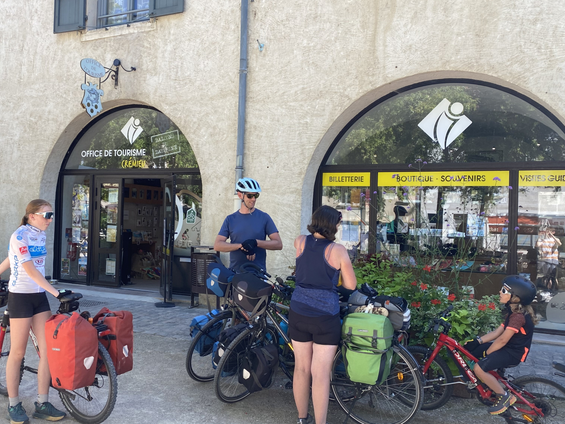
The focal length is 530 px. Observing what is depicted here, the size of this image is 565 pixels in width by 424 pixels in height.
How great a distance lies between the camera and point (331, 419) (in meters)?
4.10

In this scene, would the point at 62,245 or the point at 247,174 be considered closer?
the point at 247,174

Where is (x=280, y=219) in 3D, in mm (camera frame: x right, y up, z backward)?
(-29, -113, -7718)

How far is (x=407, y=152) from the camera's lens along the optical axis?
7694 mm

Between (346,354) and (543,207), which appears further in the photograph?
(543,207)

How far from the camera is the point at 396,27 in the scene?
716 cm

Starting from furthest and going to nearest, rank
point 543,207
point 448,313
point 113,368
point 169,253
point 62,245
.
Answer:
point 62,245, point 169,253, point 543,207, point 448,313, point 113,368

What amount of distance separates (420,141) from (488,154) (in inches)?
35.7

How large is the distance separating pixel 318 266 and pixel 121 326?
151 cm

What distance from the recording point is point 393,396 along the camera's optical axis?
13.1ft

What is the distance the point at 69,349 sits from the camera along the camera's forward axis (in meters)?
3.48

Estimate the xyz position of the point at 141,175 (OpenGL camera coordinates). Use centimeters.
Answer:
(-259, 67, -954)

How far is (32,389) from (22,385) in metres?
0.15

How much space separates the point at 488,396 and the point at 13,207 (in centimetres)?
895

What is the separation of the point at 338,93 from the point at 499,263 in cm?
316

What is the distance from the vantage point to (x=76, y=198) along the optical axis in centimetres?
1023

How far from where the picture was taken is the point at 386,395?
4010mm

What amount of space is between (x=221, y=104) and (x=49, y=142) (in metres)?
3.62

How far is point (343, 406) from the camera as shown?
398 cm

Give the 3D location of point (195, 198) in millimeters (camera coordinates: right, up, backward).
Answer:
(-1509, 233, -9084)

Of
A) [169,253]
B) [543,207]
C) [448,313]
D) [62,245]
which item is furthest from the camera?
[62,245]

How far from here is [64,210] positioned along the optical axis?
33.5 feet
